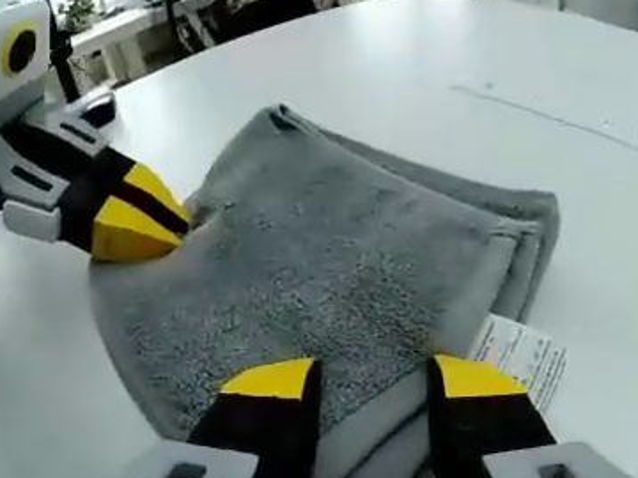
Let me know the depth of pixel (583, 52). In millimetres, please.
Its depth is about 394 millimetres.

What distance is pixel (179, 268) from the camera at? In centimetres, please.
I'd estimate 17.4 centimetres.

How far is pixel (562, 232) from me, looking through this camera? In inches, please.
I'd estimate 7.0 inches.

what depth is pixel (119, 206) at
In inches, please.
Approximately 6.7 inches.

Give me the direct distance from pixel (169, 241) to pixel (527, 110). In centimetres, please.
About 30.2 centimetres, straight-line.

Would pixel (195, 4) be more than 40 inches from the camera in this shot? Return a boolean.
true

